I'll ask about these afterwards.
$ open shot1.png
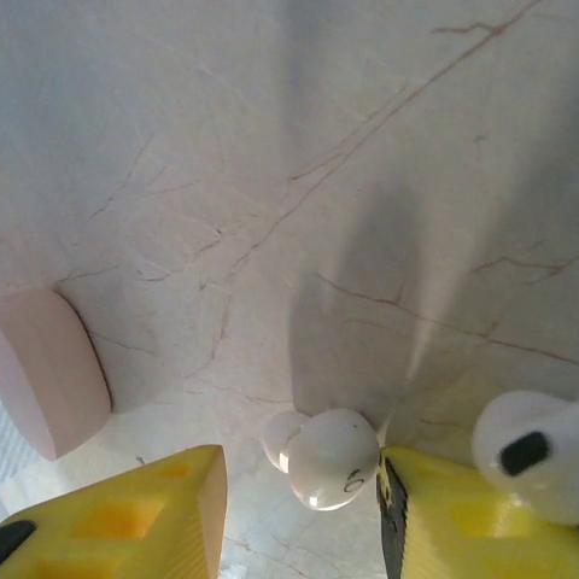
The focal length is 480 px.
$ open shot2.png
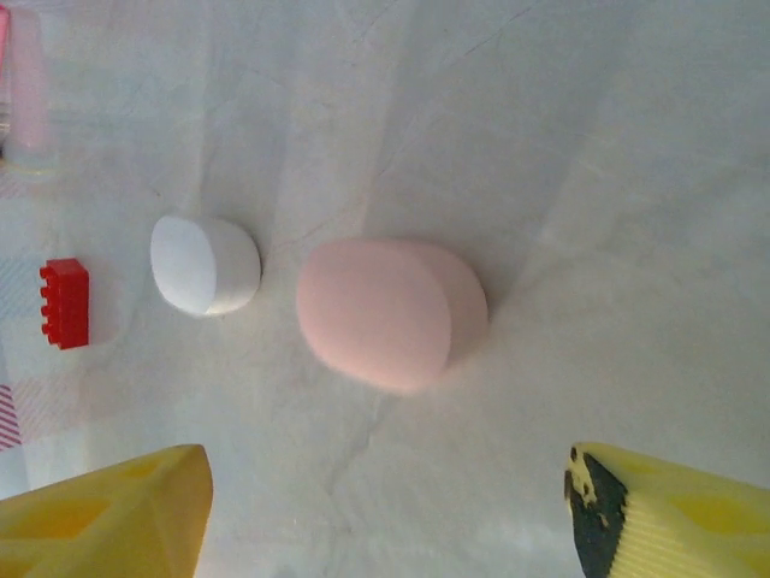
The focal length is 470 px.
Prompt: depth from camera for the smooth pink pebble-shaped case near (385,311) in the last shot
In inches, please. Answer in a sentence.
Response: I'd say 5.0 inches.

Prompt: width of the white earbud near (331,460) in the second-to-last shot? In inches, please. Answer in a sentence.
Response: I'd say 0.7 inches.

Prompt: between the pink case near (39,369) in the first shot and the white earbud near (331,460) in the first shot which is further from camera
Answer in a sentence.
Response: The more distant is the pink case.

